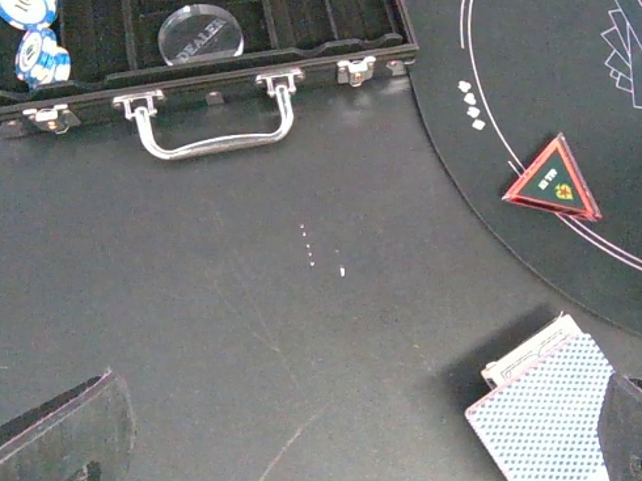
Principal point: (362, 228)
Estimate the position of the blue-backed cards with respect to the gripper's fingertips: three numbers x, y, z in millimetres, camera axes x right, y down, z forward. [104, 80, 191]
